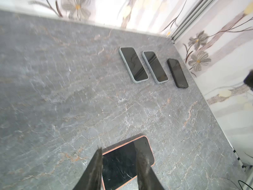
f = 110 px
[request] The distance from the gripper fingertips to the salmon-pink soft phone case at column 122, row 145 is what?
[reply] 19.2 centimetres
